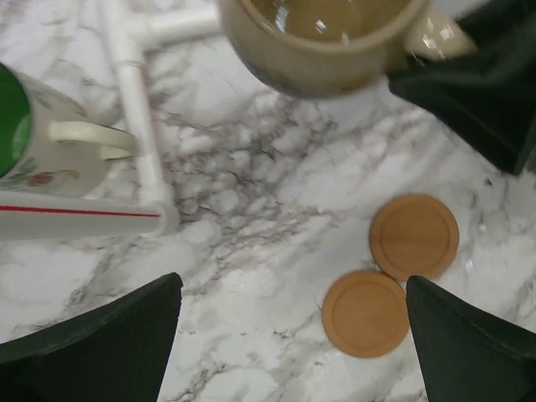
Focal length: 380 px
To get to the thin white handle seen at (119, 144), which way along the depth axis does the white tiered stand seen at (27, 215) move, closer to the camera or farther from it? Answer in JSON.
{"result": "farther"}
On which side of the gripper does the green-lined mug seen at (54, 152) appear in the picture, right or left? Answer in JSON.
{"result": "left"}
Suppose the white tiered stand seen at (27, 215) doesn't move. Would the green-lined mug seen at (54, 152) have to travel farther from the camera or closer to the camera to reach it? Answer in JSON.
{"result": "closer"}
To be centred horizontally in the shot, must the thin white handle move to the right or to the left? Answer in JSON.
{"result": "right"}
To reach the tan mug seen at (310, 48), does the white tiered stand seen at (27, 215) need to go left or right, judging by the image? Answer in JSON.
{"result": "right"}
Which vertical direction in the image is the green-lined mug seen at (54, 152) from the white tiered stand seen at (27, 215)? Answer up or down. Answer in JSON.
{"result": "up"}
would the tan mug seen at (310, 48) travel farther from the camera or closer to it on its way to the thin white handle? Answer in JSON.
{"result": "farther"}
